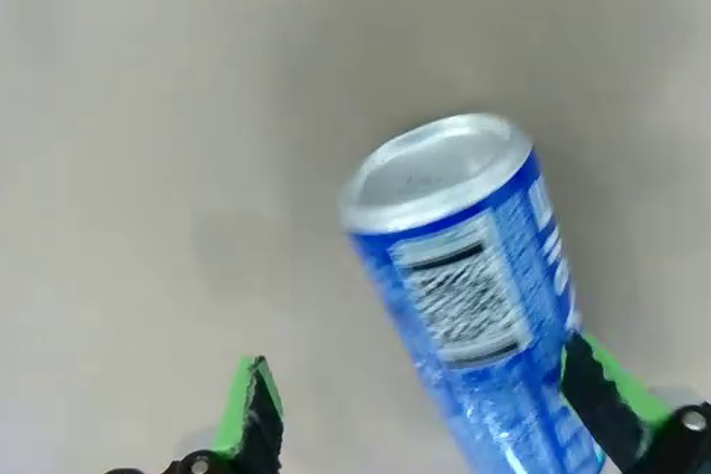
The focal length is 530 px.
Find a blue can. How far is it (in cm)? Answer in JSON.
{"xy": [473, 289], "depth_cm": 11.9}
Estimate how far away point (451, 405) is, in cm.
13.8
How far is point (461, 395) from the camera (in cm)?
13.3
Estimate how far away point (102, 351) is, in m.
0.205
